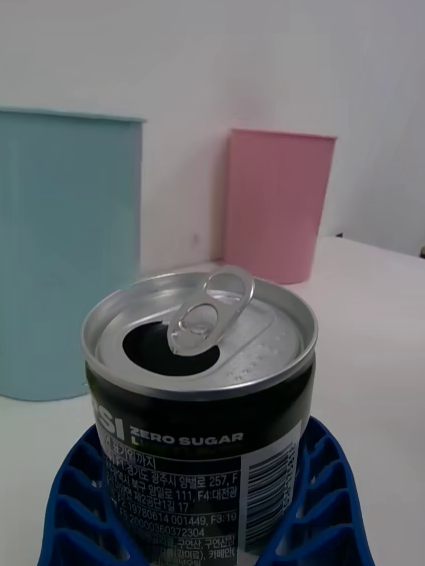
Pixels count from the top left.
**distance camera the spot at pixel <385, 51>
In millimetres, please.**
848

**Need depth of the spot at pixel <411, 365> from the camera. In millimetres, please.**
413

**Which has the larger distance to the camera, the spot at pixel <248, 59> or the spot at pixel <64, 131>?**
spot at pixel <248, 59>

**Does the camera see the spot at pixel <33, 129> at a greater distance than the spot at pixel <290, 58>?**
Nope.

